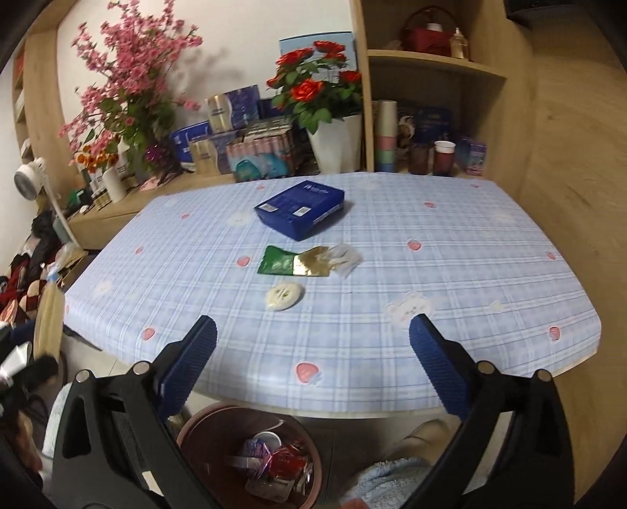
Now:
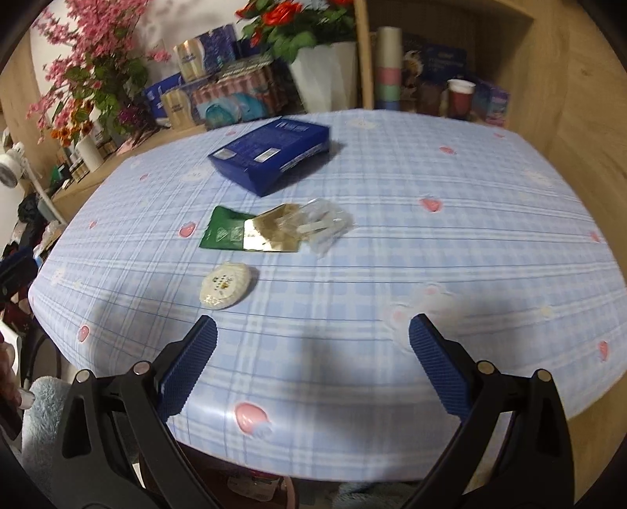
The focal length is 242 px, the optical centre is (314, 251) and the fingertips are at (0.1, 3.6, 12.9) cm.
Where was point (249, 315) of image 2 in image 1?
[301, 312]
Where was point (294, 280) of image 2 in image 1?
[328, 292]
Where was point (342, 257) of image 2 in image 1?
[357, 278]
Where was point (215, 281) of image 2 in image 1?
[277, 292]
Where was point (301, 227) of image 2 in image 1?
[332, 260]
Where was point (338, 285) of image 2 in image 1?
[356, 294]
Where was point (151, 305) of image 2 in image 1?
[221, 310]
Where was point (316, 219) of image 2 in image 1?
[340, 256]
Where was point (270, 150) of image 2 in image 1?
[304, 207]
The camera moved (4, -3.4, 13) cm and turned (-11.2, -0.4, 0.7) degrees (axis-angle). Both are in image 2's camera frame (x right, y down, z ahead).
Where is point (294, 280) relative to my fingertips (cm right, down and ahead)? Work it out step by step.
In image 1: (328, 292)
Lens distortion: small
With the camera's turn undone = (328, 292) rotated by (11.2, 0.4, -0.7) degrees = (330, 244)
Shift in x = 330 - 294 = 36 px
Pixels from centre = 330 - 314 = 16 px
Depth = (focal length * move right - pixels from centre * move ahead) / shift = (242 * 4 - 16 * 13) / 36 = (968 - 208) / 36 = 760 / 36 = 21.1 cm
Right of the camera = (x - centre x) * depth / focal length = (294 - 314) * 21.1 / 242 = -1.7 cm
Down from the camera = (y - centre y) * depth / focal length = (280 - 251) * 21.1 / 242 = 2.5 cm
From the fingertips = (right, down, depth) - fingertips = (-1.7, 2.5, 21.1) - (0.1, 3.6, 12.9) = (-1.8, -1.1, 8.2) cm
Between the fingers? no
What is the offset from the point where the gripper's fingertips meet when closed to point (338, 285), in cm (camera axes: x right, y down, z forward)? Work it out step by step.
In image 1: (356, 294)
Lens distortion: small
With the camera's turn undone = (356, 294) rotated by (11.2, 0.4, -0.7) degrees = (357, 246)
Shift in y = 246 - 285 = -39 px
Pixels from centre = 246 - 251 = -5 px
Depth = (focal length * move down - pixels from centre * move ahead) / shift = (242 * (-3.4) - (-5) * 13) / (-39) = (-822.8 - (-65)) / (-39) = -757.8 / (-39) = 19.4 cm
Right of the camera = (x - centre x) * depth / focal length = (338 - 314) * 19.4 / 242 = 1.9 cm
Down from the camera = (y - centre y) * depth / focal length = (285 - 251) * 19.4 / 242 = 2.7 cm
From the fingertips = (right, down, depth) - fingertips = (1.9, 2.7, 19.4) - (0.1, 3.6, 12.9) = (1.8, -0.9, 6.5) cm
Between the fingers? no
